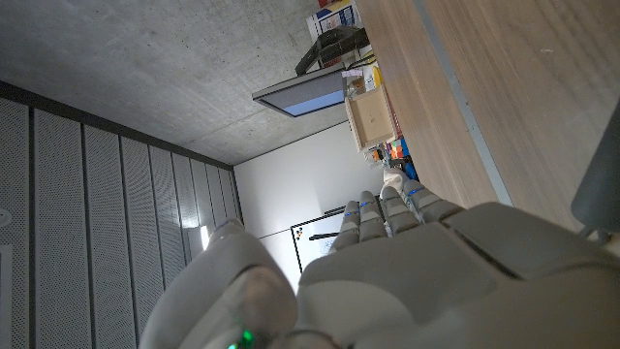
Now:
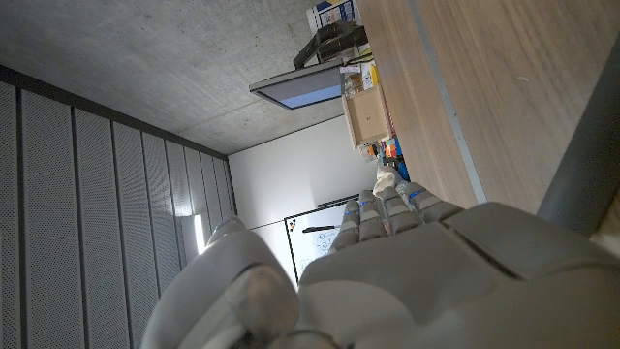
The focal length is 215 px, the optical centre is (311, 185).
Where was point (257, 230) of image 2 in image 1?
[263, 239]
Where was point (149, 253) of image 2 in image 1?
[157, 266]
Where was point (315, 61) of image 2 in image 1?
[316, 67]
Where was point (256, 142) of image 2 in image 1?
[260, 151]
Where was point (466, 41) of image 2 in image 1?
[476, 21]
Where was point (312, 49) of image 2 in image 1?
[313, 56]
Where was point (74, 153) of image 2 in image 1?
[83, 168]
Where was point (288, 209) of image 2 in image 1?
[294, 218]
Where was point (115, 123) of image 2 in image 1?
[123, 138]
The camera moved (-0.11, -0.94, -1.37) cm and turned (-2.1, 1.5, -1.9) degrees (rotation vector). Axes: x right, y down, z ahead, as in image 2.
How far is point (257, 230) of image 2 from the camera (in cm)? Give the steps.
Match in image 1: (263, 239)
Lens distortion: small
With the camera's turn undone = (263, 239) rotated by (2.1, -1.5, 1.9) degrees = (256, 229)
Disparity in x = 256 - 257 = -1 px, too small to triangulate
Depth by eye ≈ 241.6 cm
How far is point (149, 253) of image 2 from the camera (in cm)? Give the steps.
Match in image 1: (157, 266)
Lens distortion: small, but non-square pixels can throw off triangulation
Depth by eye ≈ 142.8 cm
